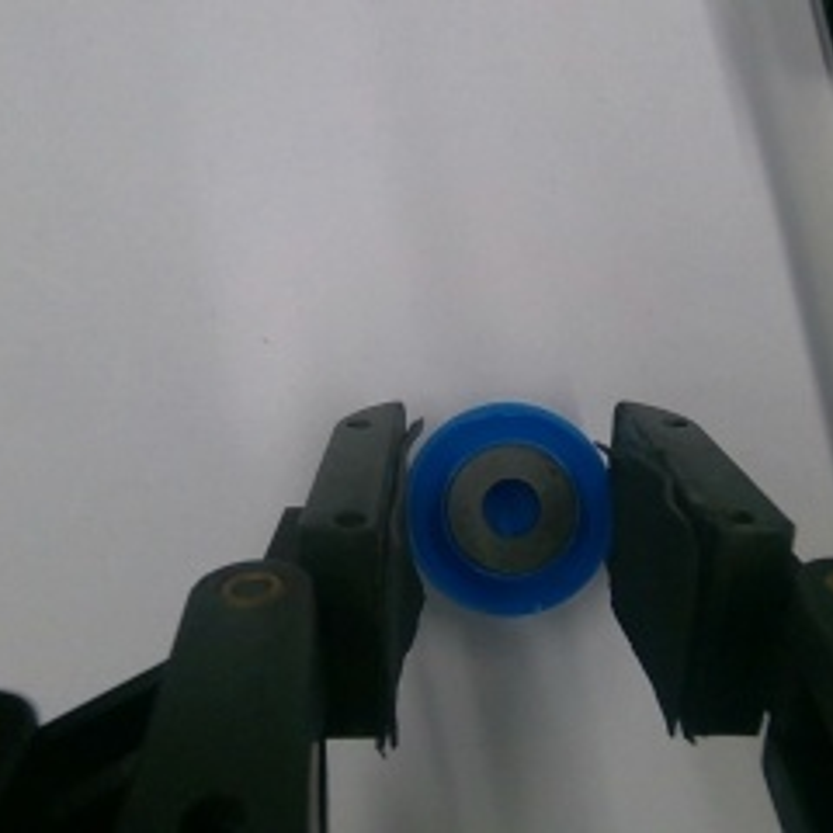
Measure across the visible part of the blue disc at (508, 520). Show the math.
True span: about 2.6 cm
Opposite edges: (508, 404), (508, 616)
Span in the image = 616 - 404 = 212 px
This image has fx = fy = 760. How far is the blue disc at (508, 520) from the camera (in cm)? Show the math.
Depth = focal length * true span / span in the image = 760 * 2.6 / 212 = 9.3 cm
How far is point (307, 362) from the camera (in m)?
0.116
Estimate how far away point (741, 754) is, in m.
0.109
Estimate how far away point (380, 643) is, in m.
0.069
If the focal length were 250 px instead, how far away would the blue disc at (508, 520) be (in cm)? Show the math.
Depth = focal length * true span / span in the image = 250 * 2.6 / 212 = 3.1 cm
